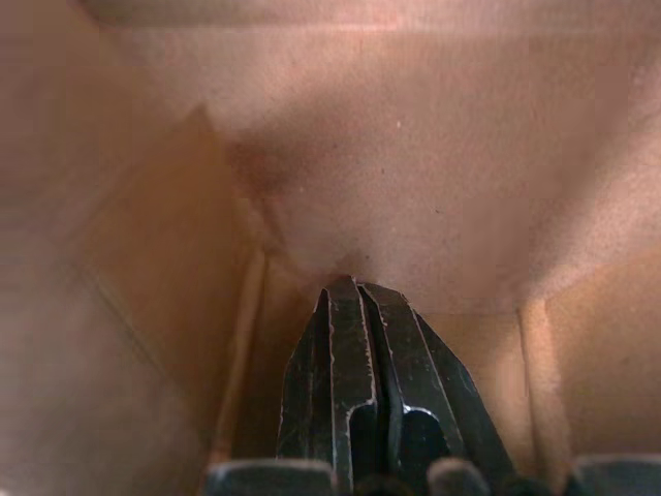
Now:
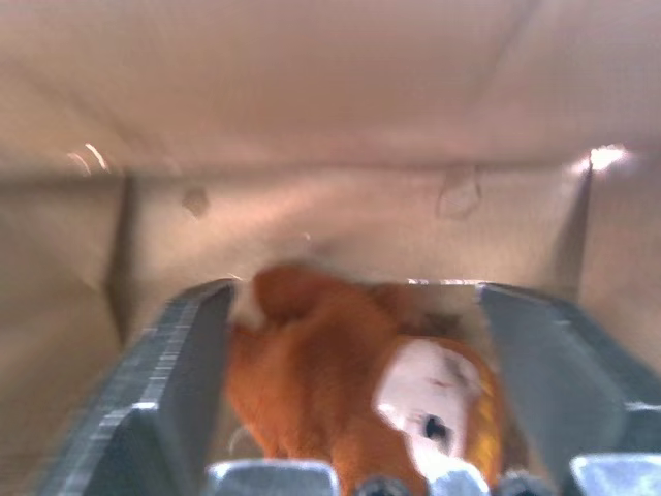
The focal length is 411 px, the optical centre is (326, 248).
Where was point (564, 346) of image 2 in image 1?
moved
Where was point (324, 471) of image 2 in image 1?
on the gripper
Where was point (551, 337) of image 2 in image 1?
moved
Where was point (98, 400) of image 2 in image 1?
on the gripper
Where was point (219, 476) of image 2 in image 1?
on the gripper
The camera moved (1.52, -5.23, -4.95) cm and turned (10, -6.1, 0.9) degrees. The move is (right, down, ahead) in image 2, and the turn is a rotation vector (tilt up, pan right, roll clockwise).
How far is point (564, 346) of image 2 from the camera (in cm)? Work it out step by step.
Match in image 1: it moved, so can't triangulate
Depth by eye ≈ 7.5 cm
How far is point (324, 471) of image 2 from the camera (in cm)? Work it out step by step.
Match in image 1: it moves with the camera, so can't triangulate
Depth by eye ≈ 6.3 cm
